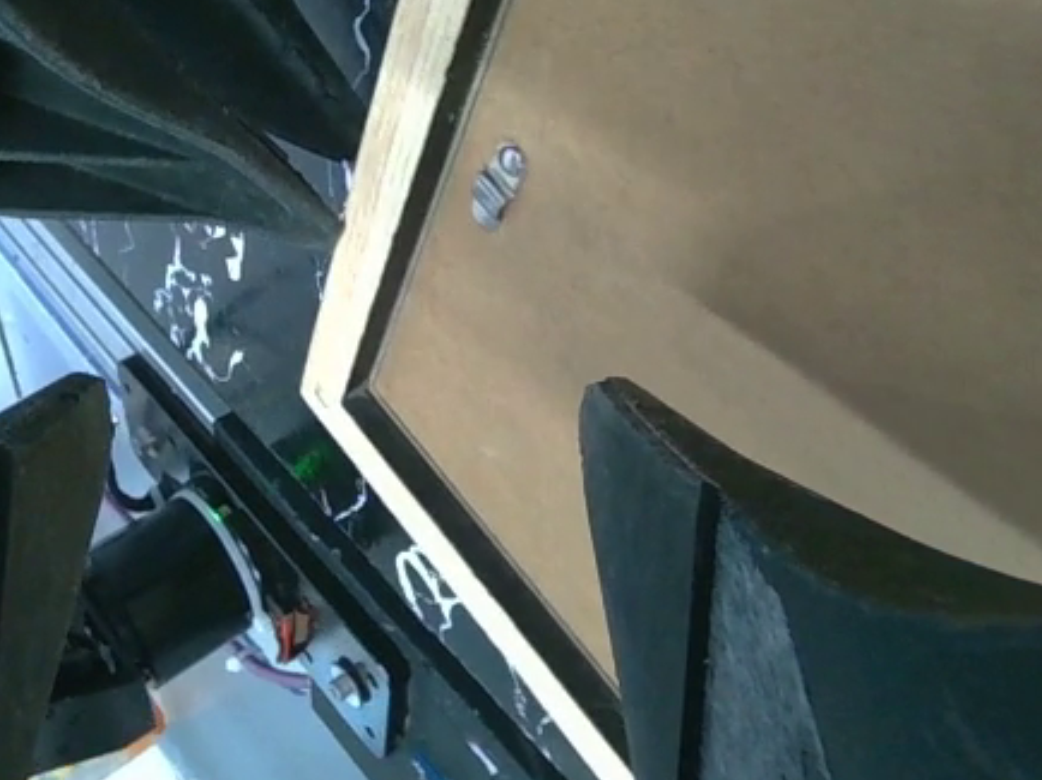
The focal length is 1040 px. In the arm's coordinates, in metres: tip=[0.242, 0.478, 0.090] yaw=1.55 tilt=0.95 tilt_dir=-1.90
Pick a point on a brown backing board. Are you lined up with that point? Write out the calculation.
Brown backing board: pixel (947, 54)
Spot straight below the gripper: (609, 260)
Offset right in the image ≈ 0.043 m
Offset up in the image ≈ 0.053 m
Image right, in the arm's axes = (cos(yaw), sin(yaw)) = (cos(1.55), sin(1.55)) = (0.021, 1.000)
Image up, in the arm's axes = (-sin(yaw), cos(yaw)) = (-1.000, 0.021)
Move = offset right · image right + offset up · image up = 0.043 · (0.021, 1.000) + 0.053 · (-1.000, 0.021) = (-0.052, 0.044) m
Target = tip + move = (0.242, 0.478) + (-0.052, 0.044) = (0.190, 0.522) m
Length of the move = √((-0.052)² + 0.044²) = 0.068 m
Lined up (within 0.02 m)? 0.068 ≥ 0.02, so no
